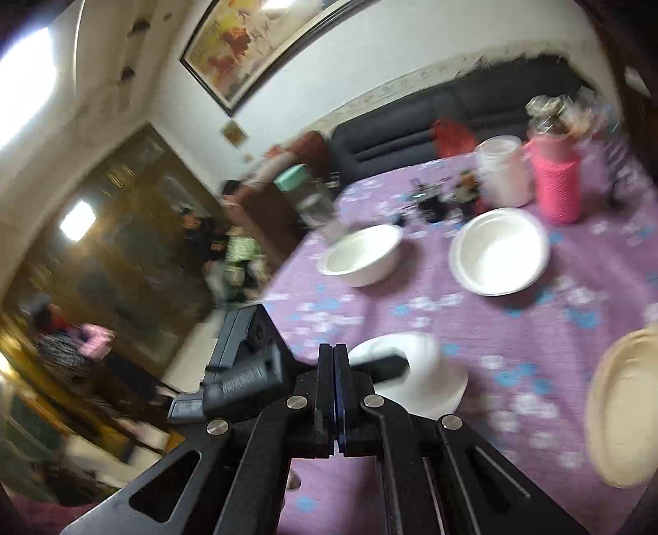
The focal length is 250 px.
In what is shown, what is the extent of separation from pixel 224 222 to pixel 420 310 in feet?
11.266

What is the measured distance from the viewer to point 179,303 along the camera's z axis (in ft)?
9.370

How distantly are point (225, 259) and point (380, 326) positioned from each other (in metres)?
2.311

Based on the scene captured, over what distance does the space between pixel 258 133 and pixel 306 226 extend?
4.343 ft

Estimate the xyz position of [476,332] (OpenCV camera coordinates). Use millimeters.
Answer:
(178, 57, 257)

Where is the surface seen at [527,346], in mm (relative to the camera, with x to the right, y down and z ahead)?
(218, 67, 202)

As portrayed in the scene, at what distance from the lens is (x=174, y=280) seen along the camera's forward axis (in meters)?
2.815

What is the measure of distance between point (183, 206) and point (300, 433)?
351.1 cm

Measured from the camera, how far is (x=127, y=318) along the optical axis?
2364 millimetres

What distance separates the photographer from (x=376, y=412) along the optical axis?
7.0 centimetres

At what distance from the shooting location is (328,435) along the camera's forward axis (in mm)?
68

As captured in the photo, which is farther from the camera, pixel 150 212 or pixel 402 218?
pixel 150 212

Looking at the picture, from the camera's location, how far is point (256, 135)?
2.088 metres

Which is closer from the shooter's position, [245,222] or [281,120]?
[245,222]

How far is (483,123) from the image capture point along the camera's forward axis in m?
0.915

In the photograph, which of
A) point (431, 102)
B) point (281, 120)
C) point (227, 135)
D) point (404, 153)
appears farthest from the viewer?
point (227, 135)

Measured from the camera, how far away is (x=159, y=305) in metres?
2.665

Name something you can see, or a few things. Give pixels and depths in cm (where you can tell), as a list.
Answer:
- white jar (503, 170): 29.0 cm
- cream plate (625, 411)
- teal cap (293, 178): 49.4 cm
- pink bottle (554, 181)
